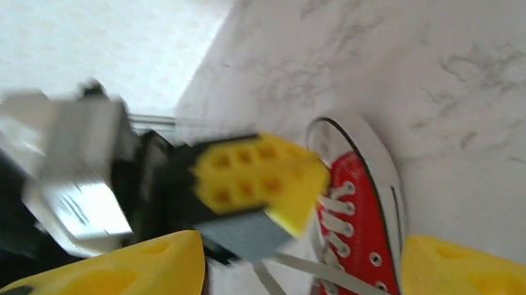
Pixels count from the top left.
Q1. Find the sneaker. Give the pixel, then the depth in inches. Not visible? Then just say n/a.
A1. 366,241, 11 inches

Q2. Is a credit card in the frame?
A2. no

